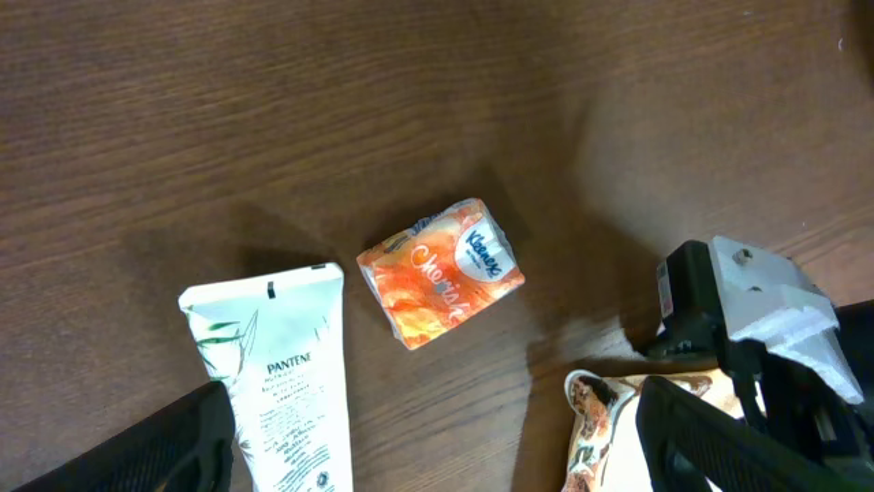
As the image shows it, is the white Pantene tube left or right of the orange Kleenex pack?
left
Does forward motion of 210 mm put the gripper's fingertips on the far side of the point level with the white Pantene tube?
yes
